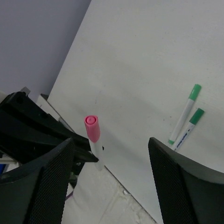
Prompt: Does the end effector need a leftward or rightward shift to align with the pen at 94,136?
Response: left

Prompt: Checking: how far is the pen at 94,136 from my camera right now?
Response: approx. 170 mm

